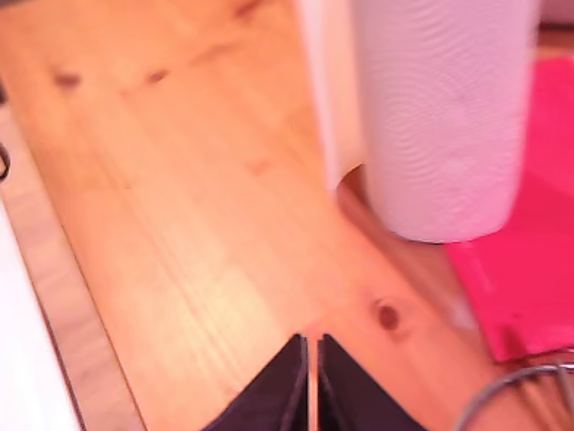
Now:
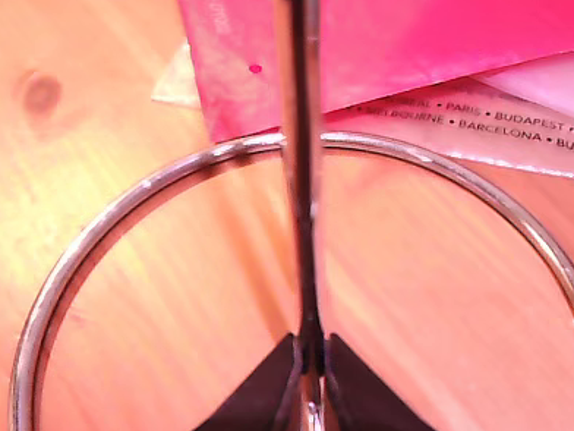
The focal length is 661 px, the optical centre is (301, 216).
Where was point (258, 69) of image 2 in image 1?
[516, 311]
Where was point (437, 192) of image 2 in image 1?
out of view
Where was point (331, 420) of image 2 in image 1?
on the gripper
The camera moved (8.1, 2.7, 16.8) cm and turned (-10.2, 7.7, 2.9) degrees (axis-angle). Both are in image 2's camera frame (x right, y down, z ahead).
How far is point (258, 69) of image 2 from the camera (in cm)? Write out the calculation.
In image 1: (516, 311)
Lens distortion: small
Without the rotation = (516, 311) rotated by (10.2, -7.7, -2.9) degrees = (421, 183)
Shift in x = 421 - 258 = 163 px
Pixels from centre = 421 - 301 = 120 px
Depth = (focal length · move right - pixels from centre · move ahead) / shift = (661 · 8.1 - 120 · 16.8) / 163 = (5354.1 - 2016) / 163 = 3338.1 / 163 = 20.5 cm
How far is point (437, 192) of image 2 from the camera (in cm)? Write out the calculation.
In image 1: out of view, so can't triangulate
Estimated depth ≈ 18.2 cm
